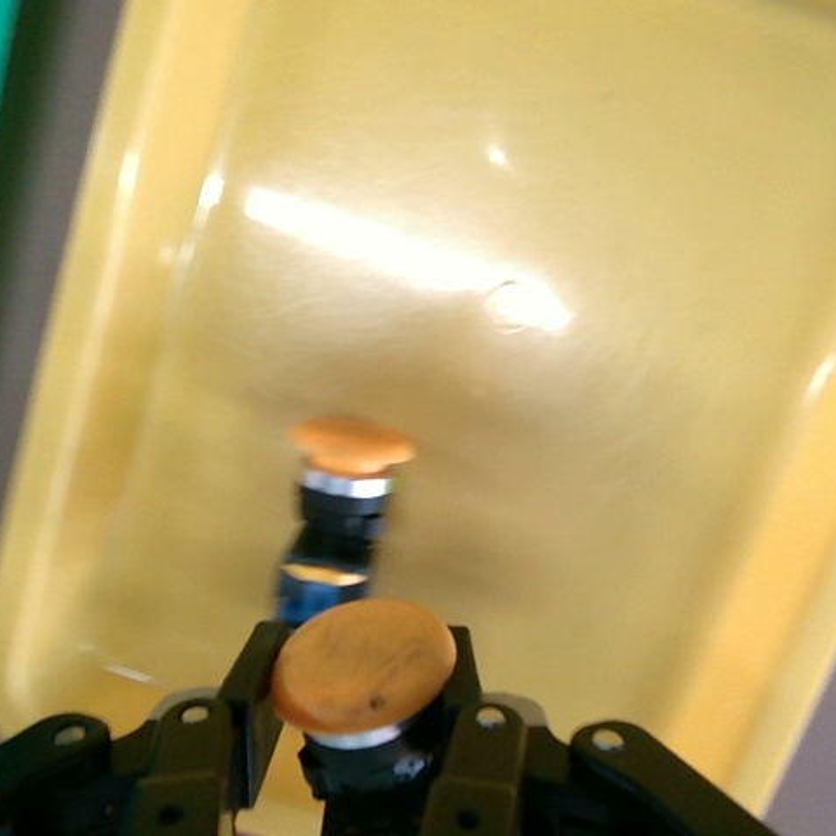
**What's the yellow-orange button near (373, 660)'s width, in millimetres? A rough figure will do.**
37 mm

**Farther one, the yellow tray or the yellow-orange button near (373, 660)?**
the yellow tray

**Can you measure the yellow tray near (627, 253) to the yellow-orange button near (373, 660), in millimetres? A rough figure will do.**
155 mm

